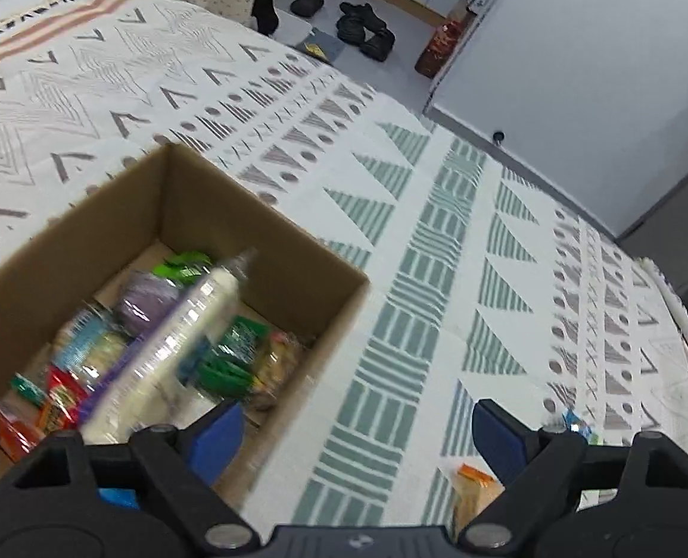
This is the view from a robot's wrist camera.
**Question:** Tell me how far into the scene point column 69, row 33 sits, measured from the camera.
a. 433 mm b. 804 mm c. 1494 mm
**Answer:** a

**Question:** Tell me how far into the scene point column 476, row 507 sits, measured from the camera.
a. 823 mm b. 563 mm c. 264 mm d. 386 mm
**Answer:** c

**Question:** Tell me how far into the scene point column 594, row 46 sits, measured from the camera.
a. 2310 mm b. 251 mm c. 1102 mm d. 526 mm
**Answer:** c

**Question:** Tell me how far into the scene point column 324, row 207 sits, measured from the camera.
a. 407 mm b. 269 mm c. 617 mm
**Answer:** a

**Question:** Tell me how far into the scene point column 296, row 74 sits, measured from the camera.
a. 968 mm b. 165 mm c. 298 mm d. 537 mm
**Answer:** d

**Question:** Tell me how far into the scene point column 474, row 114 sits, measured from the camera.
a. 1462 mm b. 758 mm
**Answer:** a

